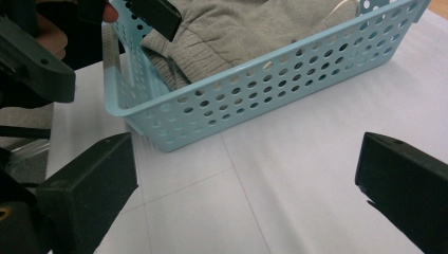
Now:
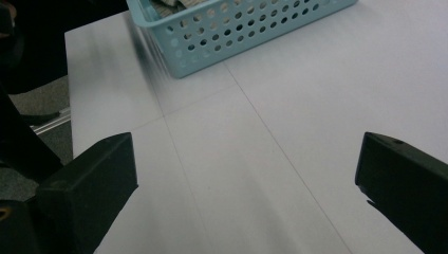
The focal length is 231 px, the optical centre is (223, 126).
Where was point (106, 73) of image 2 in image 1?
[89, 135]
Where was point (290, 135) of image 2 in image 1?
out of view
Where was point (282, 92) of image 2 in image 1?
[288, 187]
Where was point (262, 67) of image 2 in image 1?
[266, 145]
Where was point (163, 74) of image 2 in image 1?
[150, 143]
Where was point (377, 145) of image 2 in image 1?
on the gripper
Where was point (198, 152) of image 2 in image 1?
out of view
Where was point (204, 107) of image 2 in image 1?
[192, 198]
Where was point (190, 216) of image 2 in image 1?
out of view
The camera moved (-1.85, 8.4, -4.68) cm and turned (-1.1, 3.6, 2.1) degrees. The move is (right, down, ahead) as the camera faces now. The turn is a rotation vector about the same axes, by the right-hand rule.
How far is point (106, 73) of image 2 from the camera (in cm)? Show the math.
Match in image 1: (89, 135)
Lens distortion: small
Corrected for the turn = (89, 135) rotated by (1.1, -3.6, -2.1) degrees = (69, 136)
Disparity in y = 136 − 73 = 63 px
Pixels from centre = 136 − 126 = 10 px
Depth = (focal length × move down − pixels from centre × move ahead) ÷ disparity = (231 × 8.4 − 10 × (-4.68)) ÷ 63 = (1940.4 − (-46.8)) ÷ 63 = 1987.2 ÷ 63 = 31.5 cm
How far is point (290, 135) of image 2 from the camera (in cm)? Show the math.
Match in image 1: out of view, so can't triangulate
Estimated depth ≈ 22.2 cm
